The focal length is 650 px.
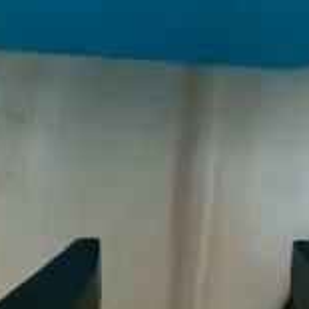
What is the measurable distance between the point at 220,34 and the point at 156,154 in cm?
3.7

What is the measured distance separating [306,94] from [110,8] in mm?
57

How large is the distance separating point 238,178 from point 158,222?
2.0 cm

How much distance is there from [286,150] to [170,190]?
0.03 meters

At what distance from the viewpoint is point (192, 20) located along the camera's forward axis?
4.42 inches

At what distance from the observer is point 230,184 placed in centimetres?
14.4

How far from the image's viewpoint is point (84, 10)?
11.1 centimetres

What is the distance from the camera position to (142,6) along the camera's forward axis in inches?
4.17

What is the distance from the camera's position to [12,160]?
0.15 m

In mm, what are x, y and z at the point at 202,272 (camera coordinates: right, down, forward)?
(10, 26, 142)

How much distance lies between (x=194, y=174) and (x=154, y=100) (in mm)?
19

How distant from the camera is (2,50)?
6.03 inches

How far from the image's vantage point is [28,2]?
110 millimetres

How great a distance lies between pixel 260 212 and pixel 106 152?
0.121ft

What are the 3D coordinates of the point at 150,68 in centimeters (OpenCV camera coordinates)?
(-0.1, -2.0, 15.1)

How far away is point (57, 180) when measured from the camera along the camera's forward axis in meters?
0.15

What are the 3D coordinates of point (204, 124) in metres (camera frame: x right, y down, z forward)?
(0.011, -0.007, 0.147)

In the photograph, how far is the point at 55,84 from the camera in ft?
0.50
